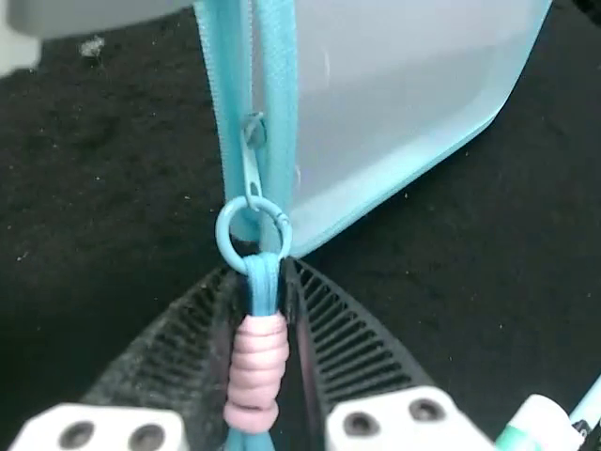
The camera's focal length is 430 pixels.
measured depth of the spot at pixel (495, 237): 25.0cm
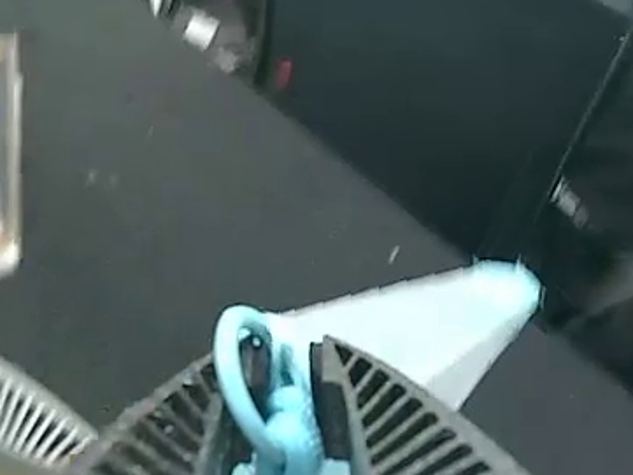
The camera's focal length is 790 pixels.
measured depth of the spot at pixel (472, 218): 69.8cm
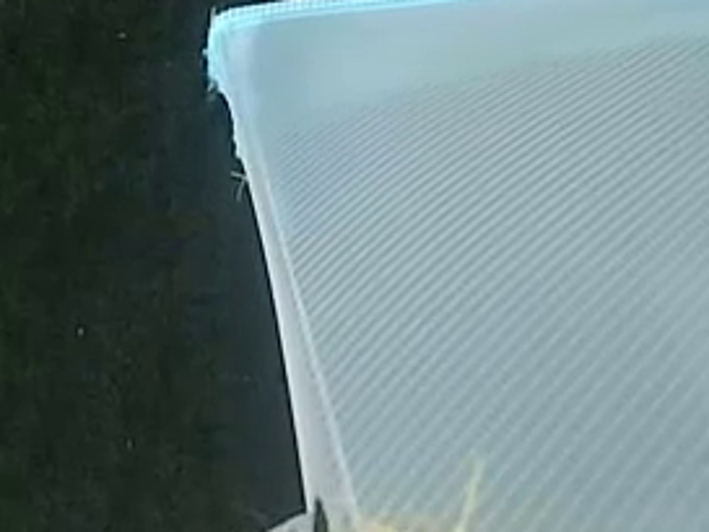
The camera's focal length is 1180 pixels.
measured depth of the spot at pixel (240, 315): 23.9cm
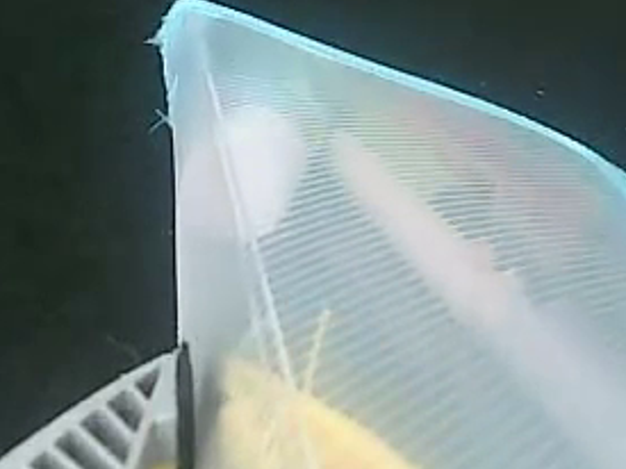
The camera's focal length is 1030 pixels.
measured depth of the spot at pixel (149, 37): 28.0cm
